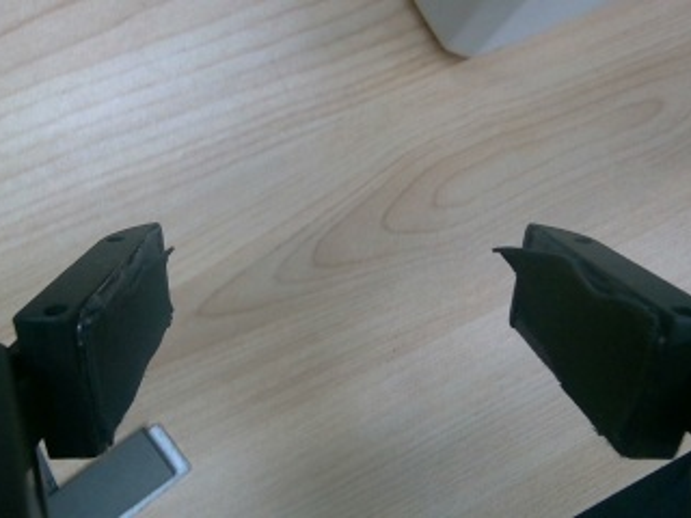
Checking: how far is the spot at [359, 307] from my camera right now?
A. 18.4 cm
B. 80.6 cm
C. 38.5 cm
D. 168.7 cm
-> A
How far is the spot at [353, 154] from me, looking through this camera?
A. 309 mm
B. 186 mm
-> B
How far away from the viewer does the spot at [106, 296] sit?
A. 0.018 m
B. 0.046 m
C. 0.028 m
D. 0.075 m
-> D
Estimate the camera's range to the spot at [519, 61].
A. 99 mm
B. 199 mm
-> B
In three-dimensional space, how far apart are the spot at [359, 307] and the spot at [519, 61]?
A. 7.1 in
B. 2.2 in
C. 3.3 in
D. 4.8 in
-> D
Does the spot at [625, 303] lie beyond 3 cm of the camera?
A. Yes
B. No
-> A
